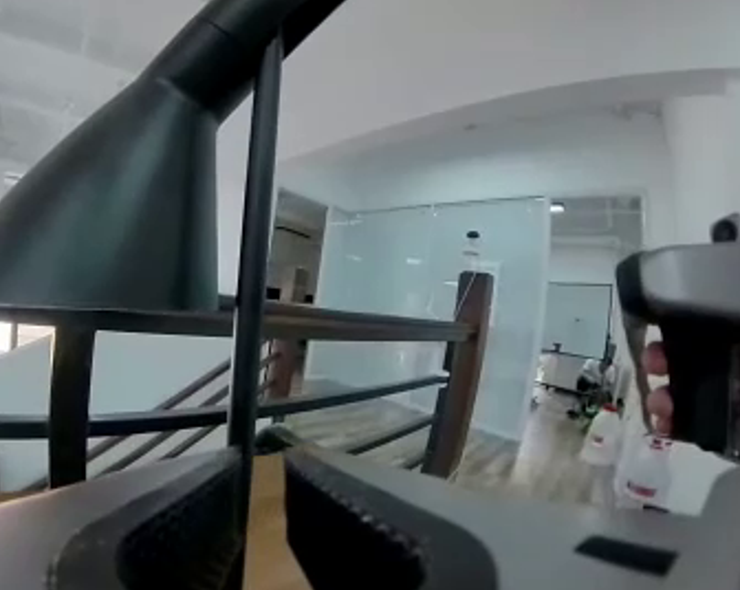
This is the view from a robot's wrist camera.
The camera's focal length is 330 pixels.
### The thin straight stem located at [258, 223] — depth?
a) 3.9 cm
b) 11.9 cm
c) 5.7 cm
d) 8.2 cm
b

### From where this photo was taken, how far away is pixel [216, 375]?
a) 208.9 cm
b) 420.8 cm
a

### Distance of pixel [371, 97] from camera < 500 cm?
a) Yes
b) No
a

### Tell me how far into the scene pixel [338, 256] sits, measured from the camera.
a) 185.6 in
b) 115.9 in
a

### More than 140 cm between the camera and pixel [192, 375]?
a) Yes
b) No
a

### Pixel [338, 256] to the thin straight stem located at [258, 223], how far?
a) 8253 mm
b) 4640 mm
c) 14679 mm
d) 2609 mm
b

